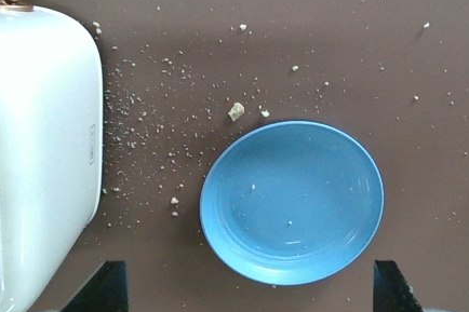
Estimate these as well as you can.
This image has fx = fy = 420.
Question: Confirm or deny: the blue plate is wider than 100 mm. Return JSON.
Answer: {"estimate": true}

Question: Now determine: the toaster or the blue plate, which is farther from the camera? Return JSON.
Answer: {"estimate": "blue plate"}

